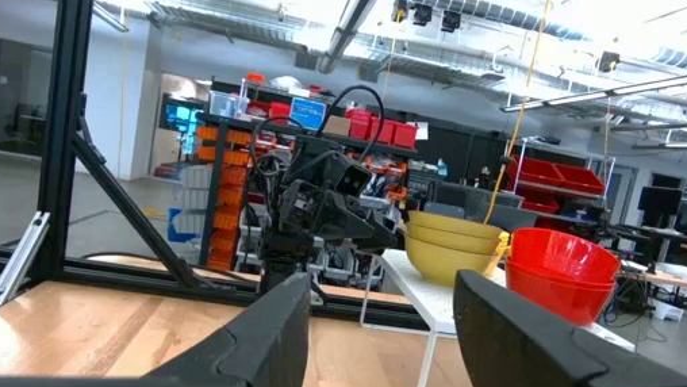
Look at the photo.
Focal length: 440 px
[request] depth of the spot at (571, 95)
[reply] The camera is separated from the spot at (571, 95) by 5.467 meters.
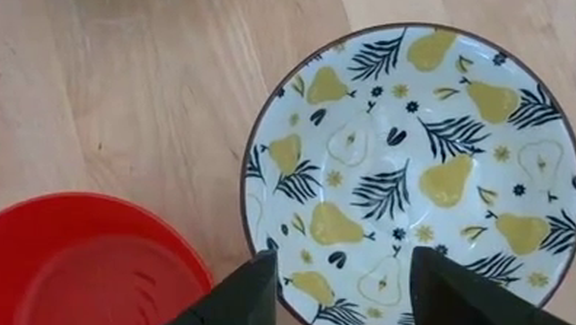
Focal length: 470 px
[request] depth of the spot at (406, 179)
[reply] The camera is separated from the spot at (406, 179) by 0.209 meters.
